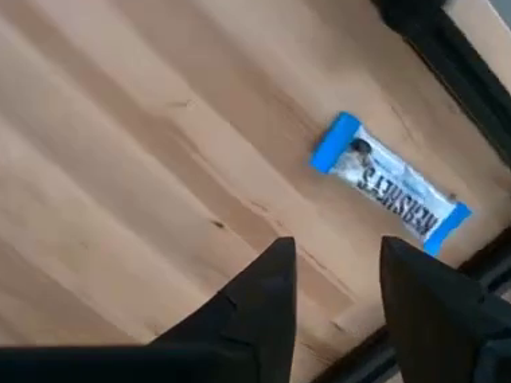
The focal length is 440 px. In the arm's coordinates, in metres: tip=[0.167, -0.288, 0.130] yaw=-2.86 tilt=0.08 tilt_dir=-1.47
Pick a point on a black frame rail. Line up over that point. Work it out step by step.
Black frame rail: at (496, 261)
Going straight down, the gripper lands at: (317, 148)
Offset right in the image ~ 0.107 m
Offset up in the image ~ -0.067 m
Image right, in the arm's axes = (cos(yaw), sin(yaw)) = (cos(-2.86), sin(-2.86)) = (-0.961, -0.278)
Image up, in the arm's axes = (-sin(yaw), cos(yaw)) = (0.278, -0.961)
Move = offset right * image right + offset up * image up = 0.107 * (-0.961, -0.278) + (-0.067) * (0.278, -0.961) = (-0.121, 0.035) m
New position = tip + move = (0.167, -0.288) + (-0.121, 0.035) = (0.046, -0.253) m
Length of the move = sqrt((-0.121)**2 + 0.035**2) = 0.126 m
Lined up already (within 0.02 m)? 0.126 >= 0.02, so no
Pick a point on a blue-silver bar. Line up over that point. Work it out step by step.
Blue-silver bar: at (393, 187)
Going straight down, the gripper lands at: (317, 148)
Offset right in the image ~ 0.043 m
Offset up in the image ~ -0.023 m
Image right, in the arm's axes = (cos(yaw), sin(yaw)) = (cos(-2.86), sin(-2.86)) = (-0.961, -0.278)
Image up, in the arm's axes = (-sin(yaw), cos(yaw)) = (0.278, -0.961)
Move = offset right * image right + offset up * image up = 0.043 * (-0.961, -0.278) + (-0.023) * (0.278, -0.961) = (-0.048, 0.010) m
New position = tip + move = (0.167, -0.288) + (-0.048, 0.010) = (0.119, -0.278) m
Length of the move = sqrt((-0.048)**2 + 0.010**2) = 0.049 m
Lined up already (within 0.02 m)? 0.049 >= 0.02, so no
